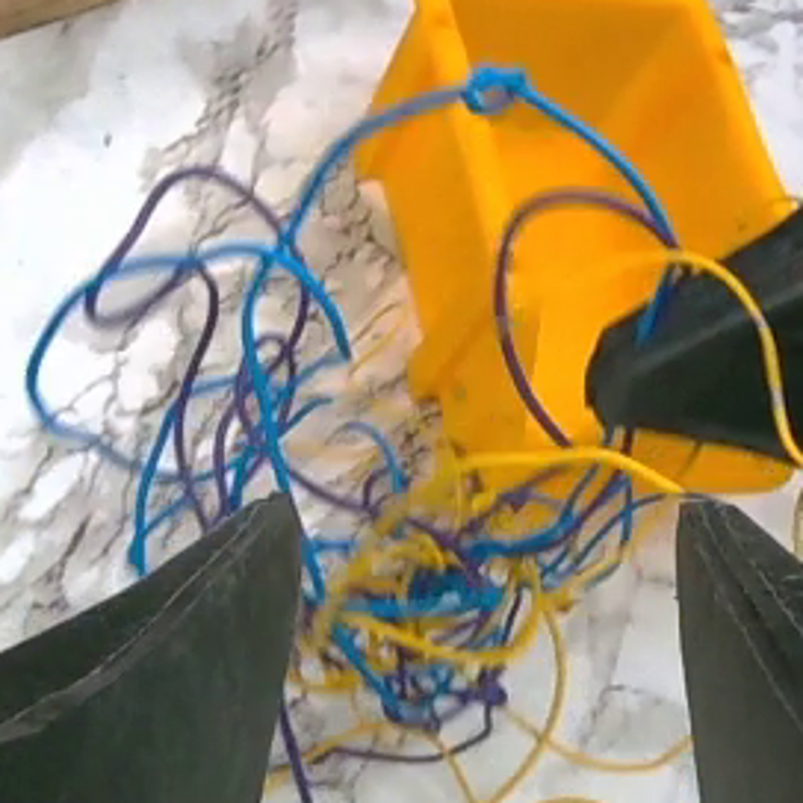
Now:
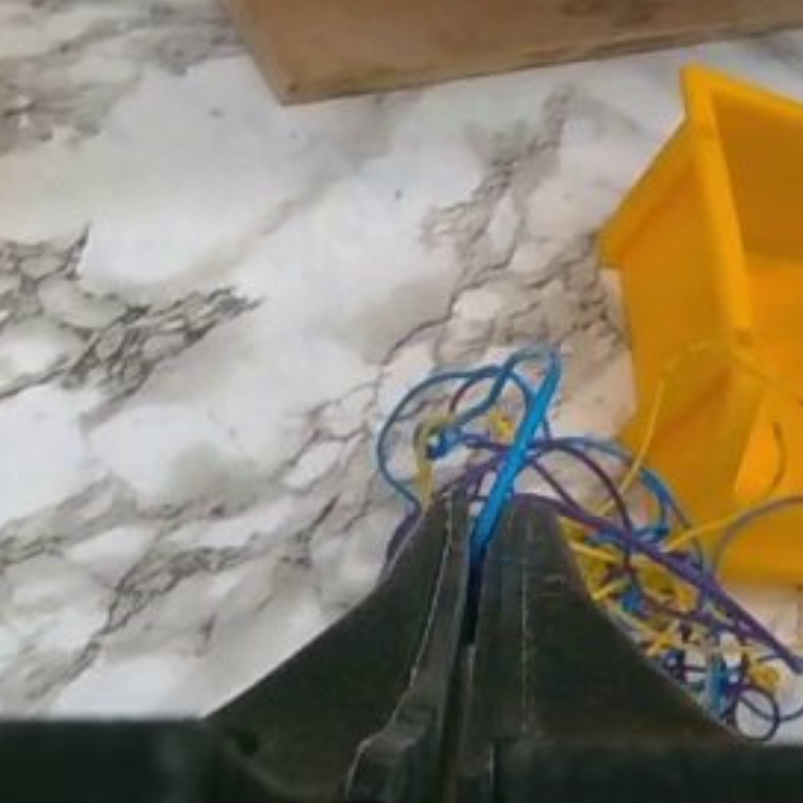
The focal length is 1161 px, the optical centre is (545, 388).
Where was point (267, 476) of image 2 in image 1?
out of view
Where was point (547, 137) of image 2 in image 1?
[277, 36]
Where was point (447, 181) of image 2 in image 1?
[164, 113]
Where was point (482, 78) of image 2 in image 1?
out of view
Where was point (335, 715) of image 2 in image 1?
on the gripper
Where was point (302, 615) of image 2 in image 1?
hidden
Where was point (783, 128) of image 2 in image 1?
out of view
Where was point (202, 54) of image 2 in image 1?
out of view
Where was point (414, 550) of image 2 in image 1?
on the gripper
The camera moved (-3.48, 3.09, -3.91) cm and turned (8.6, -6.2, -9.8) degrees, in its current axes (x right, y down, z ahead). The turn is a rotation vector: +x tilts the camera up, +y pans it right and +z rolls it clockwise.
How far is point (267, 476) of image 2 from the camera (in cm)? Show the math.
Match in image 1: out of view, so can't triangulate
Estimated depth ≈ 35.2 cm
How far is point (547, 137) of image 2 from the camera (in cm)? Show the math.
Match in image 1: (277, 36)
Lens distortion: small
Without the rotation = (277, 36) rotated by (-8.6, 6.2, 9.8) degrees = (459, 195)
Shift in x = 459 - 547 = -88 px
Pixels from centre = 459 - 545 = -86 px
Depth = (focal length × move right - pixels from centre × move ahead) / shift = (1161 × (-3.48) - (-86) × (-3.91)) / (-88) = (-4040.28 - 336.26) / (-88) = -4376.54 / (-88) = 49.7 cm
